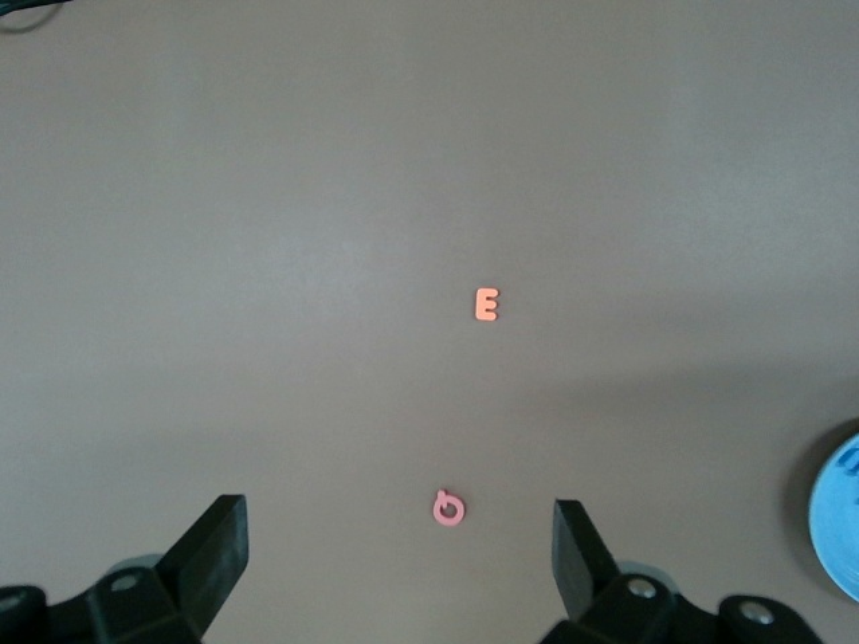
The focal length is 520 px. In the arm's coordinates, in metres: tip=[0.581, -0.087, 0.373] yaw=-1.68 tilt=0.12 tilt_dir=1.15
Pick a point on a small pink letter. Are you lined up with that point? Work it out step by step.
Small pink letter: at (446, 499)
Spot straight below the gripper: (466, 369)
Error right in the image ≈ -0.024 m
Error up in the image ≈ -0.139 m
Image right, in the arm's axes = (cos(yaw), sin(yaw)) = (cos(-1.68), sin(-1.68)) = (-0.109, -0.994)
Image up, in the arm's axes = (-sin(yaw), cos(yaw)) = (0.994, -0.109)
Move = error right × image right + error up × image up = -0.024 × (-0.109, -0.994) + (-0.139) × (0.994, -0.109) = (-0.136, 0.039) m
Goal = tip + move = (0.581, -0.087) + (-0.136, 0.039) = (0.445, -0.048) m
Distance to move = √((-0.136)² + 0.039²) = 0.141 m
Lined up (within 0.02 m)? 0.141 ≥ 0.02, so no
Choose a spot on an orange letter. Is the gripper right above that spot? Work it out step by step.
Orange letter: at (485, 309)
Spot straight below the gripper: (466, 369)
Error right in the image ≈ 0.019 m
Error up in the image ≈ 0.061 m
Image right, in the arm's axes = (cos(yaw), sin(yaw)) = (cos(-1.68), sin(-1.68)) = (-0.109, -0.994)
Image up, in the arm's axes = (-sin(yaw), cos(yaw)) = (0.994, -0.109)
Move = error right × image right + error up × image up = 0.019 × (-0.109, -0.994) + 0.061 × (0.994, -0.109) = (0.059, -0.026) m
Goal = tip + move = (0.581, -0.087) + (0.059, -0.026) = (0.640, -0.113) m
Distance to move = √(0.059² + (-0.026)²) = 0.064 m
Lined up (within 0.02 m)? 0.064 ≥ 0.02, so no
